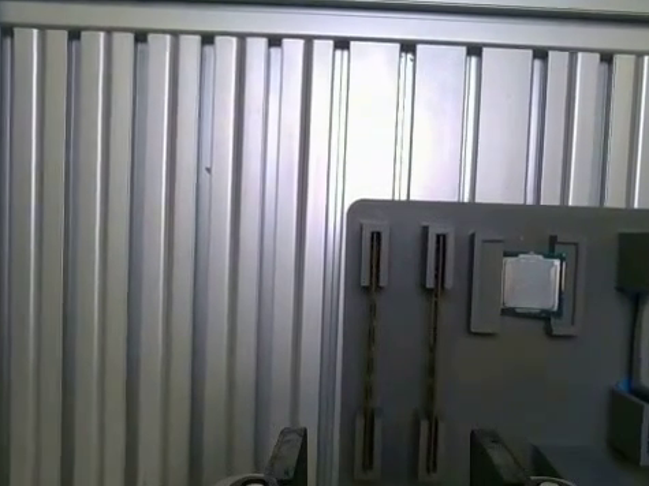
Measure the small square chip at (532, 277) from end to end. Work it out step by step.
True size ~ 3.5 cm
Endpoints: (530, 316), (534, 255)
Size in the image = sqrt((534 - 530)**2 + (316 - 255)**2) = 61 px
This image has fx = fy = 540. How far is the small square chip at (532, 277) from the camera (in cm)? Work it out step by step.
Distance = focal length * true size / size in the image = 540 * 3.5 / 61 = 31.0 cm
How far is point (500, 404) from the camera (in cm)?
32.1
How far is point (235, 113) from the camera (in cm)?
32.0
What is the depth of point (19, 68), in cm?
31.8
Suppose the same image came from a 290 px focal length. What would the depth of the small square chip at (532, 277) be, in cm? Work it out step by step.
Distance = focal length * true size / size in the image = 290 * 3.5 / 61 = 16.6 cm
